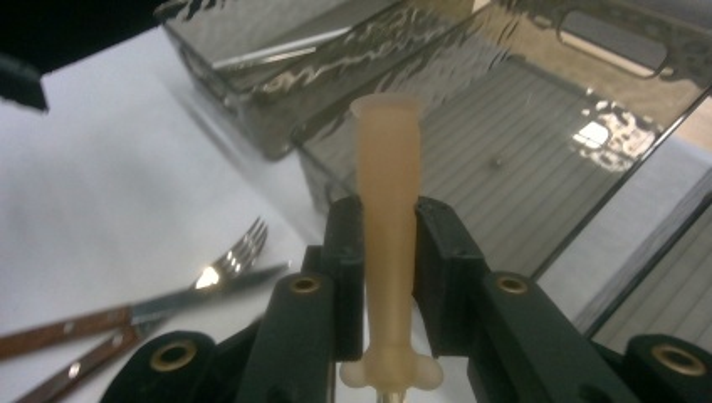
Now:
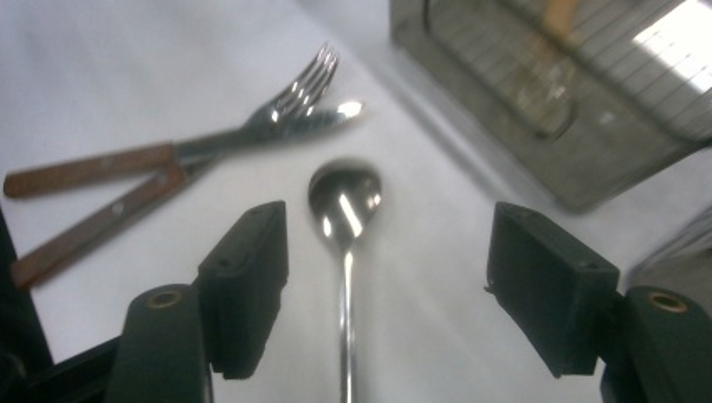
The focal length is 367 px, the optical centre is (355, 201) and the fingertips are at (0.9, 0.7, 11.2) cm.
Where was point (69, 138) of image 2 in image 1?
[39, 303]
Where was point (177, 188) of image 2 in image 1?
[130, 346]
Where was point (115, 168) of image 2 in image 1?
[76, 331]
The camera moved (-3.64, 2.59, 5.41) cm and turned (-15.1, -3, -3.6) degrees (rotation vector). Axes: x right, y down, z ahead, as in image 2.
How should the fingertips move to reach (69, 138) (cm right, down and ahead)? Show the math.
Match in image 1: (39, 303)
Lens distortion: small
Without the rotation = (39, 303) rotated by (15.1, 3, 3.6) degrees = (77, 184)
Shift in y = 184 − 138 = 46 px
Pixels from centre = 184 − 201 = -17 px
Depth = (focal length × move down − pixels from centre × move ahead) / shift = (367 × 2.59 − (-17) × 5.41) / 46 = (950.53 − (-91.97)) / 46 = 1042.5 / 46 = 22.7 cm
Right of the camera ≈ -17.9 cm
Down from the camera ≈ -4.0 cm
Offset = (right, down, depth) − fingertips = (-17.9, -4.0, 22.7) − (0.9, 0.7, 11.2) = (-18.8, -4.7, 11.5) cm
Between the fingers? no
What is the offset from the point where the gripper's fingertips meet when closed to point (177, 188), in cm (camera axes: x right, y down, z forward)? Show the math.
Match in image 1: (130, 346)
Lens distortion: small
Without the rotation = (130, 346) rotated by (15.1, 3, 3.6) degrees = (163, 228)
Shift in y = 228 − 188 = 40 px
Pixels from centre = 228 − 201 = 27 px
Depth = (focal length × move down − pixels from centre × move ahead) / shift = (367 × 2.59 − 27 × 5.41) / 40 = (950.53 − 146.07) / 40 = 804.46 / 40 = 20.1 cm
Right of the camera ≈ -9.9 cm
Down from the camera ≈ -0.7 cm
Offset = (right, down, depth) − fingertips = (-9.9, -0.7, 20.1) − (0.9, 0.7, 11.2) = (-10.8, -1.4, 8.9) cm
Between the fingers? no
